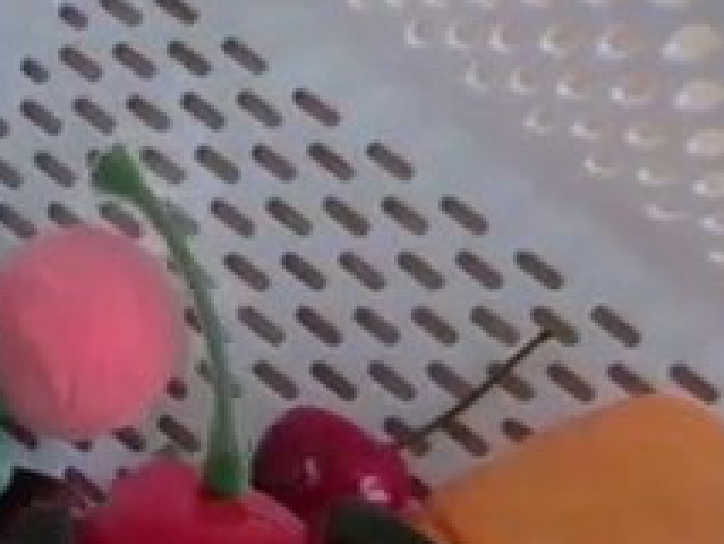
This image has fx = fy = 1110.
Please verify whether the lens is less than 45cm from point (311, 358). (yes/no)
yes
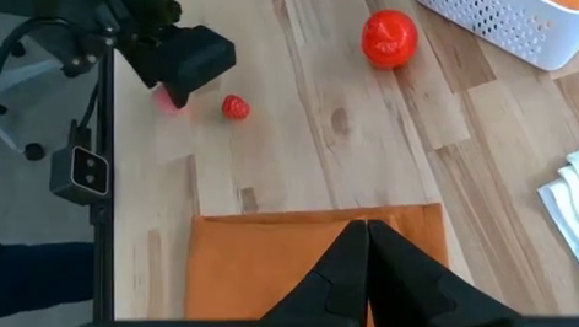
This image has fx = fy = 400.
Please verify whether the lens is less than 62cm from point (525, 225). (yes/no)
yes
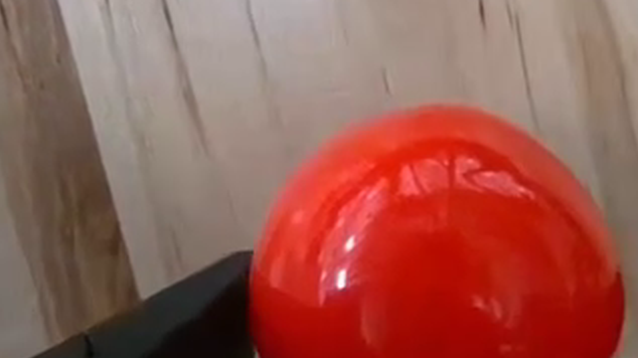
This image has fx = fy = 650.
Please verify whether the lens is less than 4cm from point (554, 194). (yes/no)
no
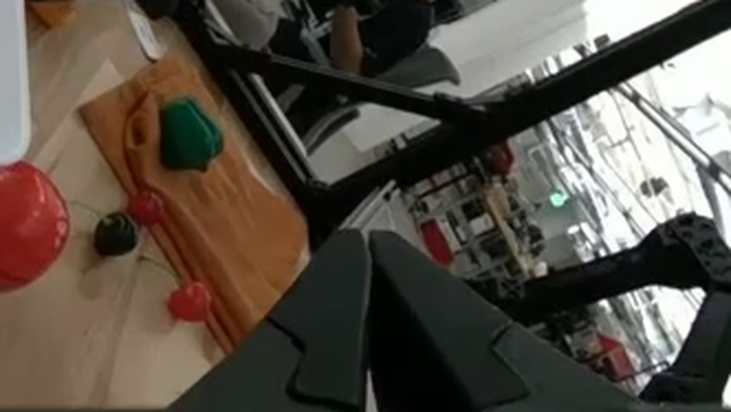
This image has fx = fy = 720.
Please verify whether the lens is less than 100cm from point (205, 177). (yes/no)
yes
